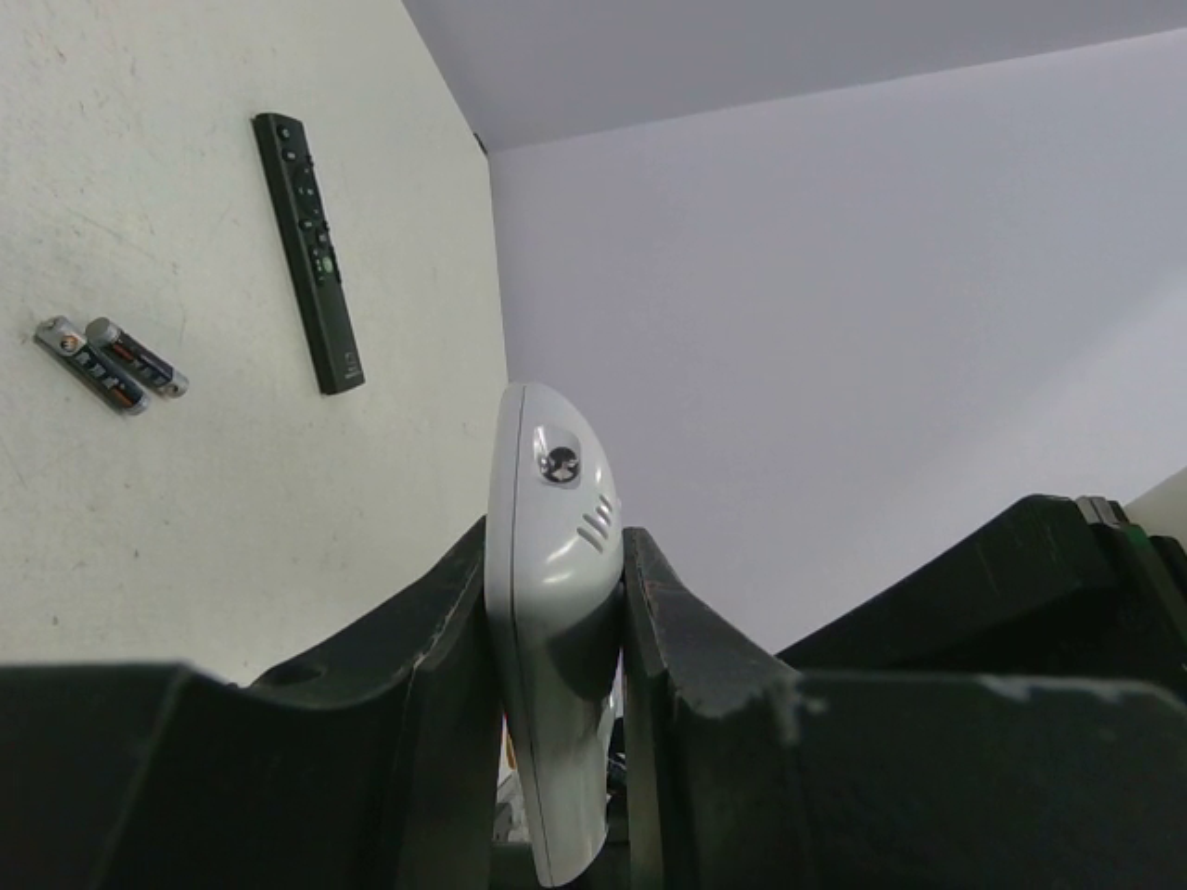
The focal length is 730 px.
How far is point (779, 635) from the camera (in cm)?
80.4
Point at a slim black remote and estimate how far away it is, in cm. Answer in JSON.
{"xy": [310, 251], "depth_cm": 39.5}
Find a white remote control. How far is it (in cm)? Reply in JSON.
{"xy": [551, 538], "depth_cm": 10.2}
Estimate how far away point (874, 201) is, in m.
0.863
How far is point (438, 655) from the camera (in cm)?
8.1
